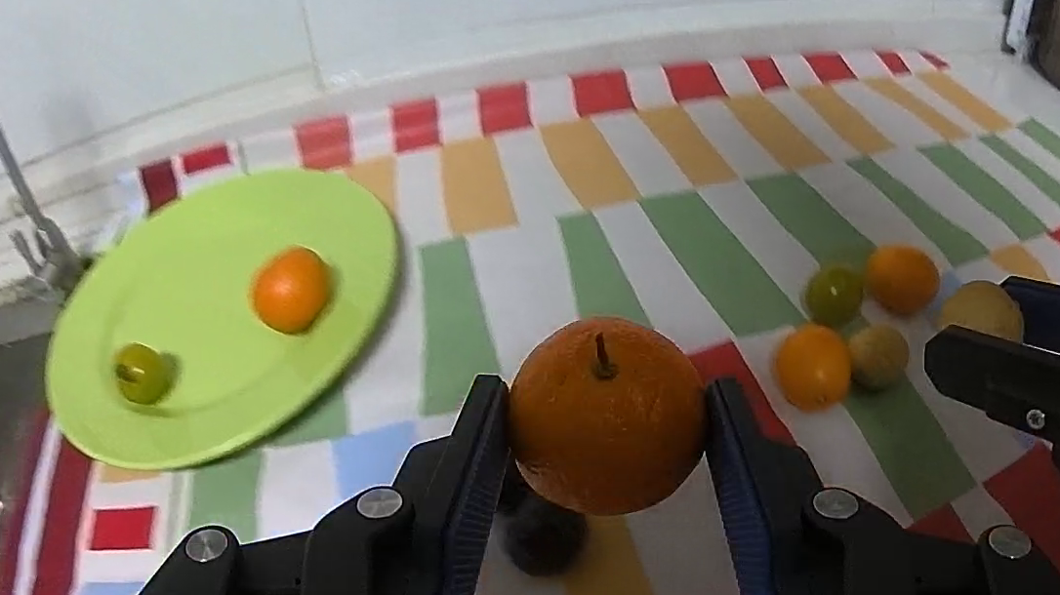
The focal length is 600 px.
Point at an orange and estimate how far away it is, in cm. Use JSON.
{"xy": [604, 397], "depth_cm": 9.6}
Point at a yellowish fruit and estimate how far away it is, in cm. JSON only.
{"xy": [979, 305], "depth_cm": 13.9}
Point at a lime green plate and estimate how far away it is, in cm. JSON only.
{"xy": [171, 287], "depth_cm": 28.1}
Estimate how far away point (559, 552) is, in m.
0.171
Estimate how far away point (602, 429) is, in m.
0.094
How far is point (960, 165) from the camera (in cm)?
37.8
